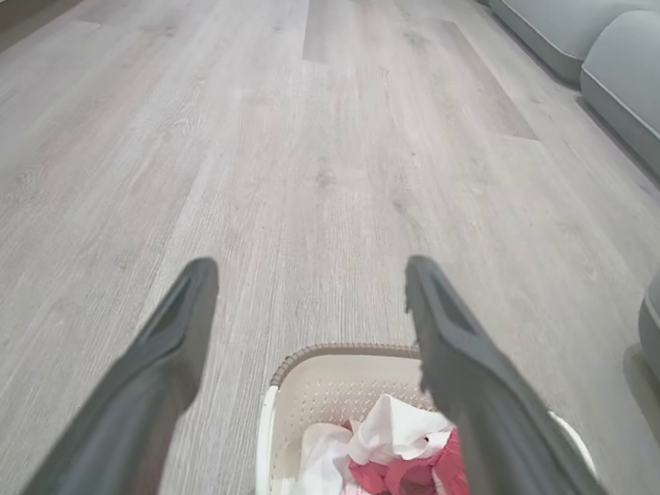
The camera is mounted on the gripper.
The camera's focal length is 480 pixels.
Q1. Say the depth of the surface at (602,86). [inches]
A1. Looks like 61.8 inches.

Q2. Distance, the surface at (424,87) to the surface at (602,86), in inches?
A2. Roughly 24.0 inches.

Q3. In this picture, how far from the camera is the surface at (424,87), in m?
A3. Around 1.586 meters.

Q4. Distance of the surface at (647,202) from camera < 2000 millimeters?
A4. yes

